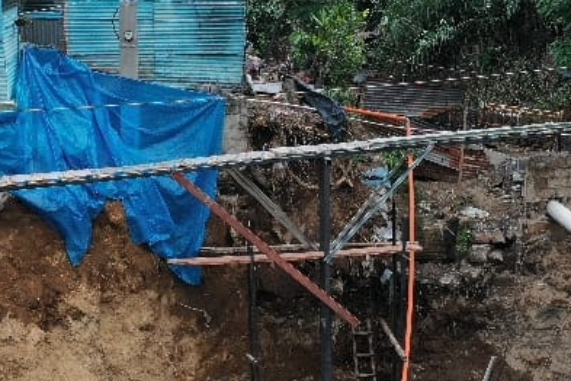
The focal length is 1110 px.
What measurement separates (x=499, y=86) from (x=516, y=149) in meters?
1.61

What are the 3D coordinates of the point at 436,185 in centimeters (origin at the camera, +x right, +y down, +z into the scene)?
(238, -8, 1739)

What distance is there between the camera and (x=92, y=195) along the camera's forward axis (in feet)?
49.1

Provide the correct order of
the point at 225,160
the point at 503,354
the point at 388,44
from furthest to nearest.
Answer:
the point at 388,44 → the point at 503,354 → the point at 225,160

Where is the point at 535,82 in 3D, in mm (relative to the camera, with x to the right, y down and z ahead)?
(4352, -1884, 19135)

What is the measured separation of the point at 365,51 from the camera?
21.6m

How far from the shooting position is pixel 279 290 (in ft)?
54.9

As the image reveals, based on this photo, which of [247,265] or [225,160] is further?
[247,265]

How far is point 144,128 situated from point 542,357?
6542 millimetres

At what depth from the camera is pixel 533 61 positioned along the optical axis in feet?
67.5

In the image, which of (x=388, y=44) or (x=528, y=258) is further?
(x=388, y=44)

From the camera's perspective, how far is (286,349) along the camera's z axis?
55.1 ft

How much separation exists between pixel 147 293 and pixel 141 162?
6.04 feet

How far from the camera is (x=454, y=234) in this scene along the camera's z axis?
660 inches

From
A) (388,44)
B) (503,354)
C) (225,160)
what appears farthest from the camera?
(388,44)

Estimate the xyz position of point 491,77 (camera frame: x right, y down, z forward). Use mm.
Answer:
(3568, -1946, 19018)

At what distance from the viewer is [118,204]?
1539 centimetres

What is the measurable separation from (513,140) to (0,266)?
8507mm

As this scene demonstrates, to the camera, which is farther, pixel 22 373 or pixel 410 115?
pixel 410 115

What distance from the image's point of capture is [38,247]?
14762 millimetres

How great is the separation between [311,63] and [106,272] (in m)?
7.23

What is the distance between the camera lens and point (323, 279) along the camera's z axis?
14969 millimetres

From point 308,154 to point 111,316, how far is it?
12.7 ft
